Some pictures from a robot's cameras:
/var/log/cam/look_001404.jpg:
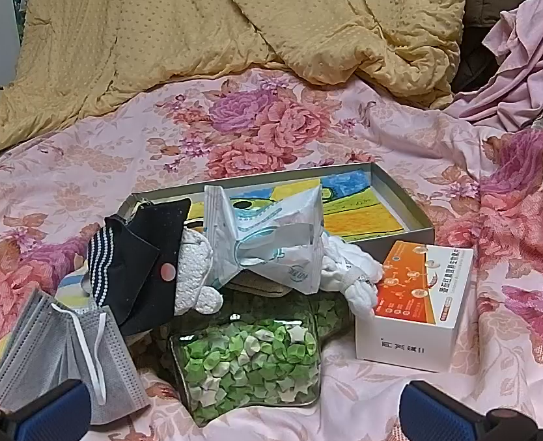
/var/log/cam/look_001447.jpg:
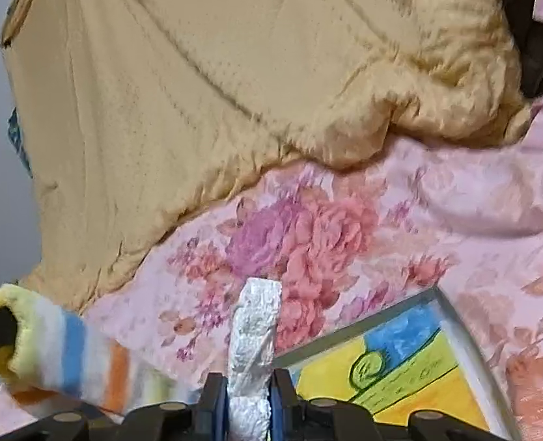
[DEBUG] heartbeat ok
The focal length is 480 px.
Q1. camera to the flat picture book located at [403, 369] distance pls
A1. As far as I can tell, the flat picture book located at [403, 369] is 0.361 m from the camera.

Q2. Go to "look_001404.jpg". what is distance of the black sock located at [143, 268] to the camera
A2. Measured from the camera, the black sock located at [143, 268] is 0.308 m away.

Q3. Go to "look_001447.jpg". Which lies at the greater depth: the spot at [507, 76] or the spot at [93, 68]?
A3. Of the pair the spot at [507, 76] and the spot at [93, 68], the one farther out is the spot at [93, 68].

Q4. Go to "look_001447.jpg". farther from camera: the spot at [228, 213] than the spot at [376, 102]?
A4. Yes.

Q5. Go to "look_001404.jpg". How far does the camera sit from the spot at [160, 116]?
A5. The z-distance from the camera to the spot at [160, 116] is 0.906 m.

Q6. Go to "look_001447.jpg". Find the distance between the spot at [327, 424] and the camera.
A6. In camera coordinates, the spot at [327, 424] has a depth of 0.094 m.

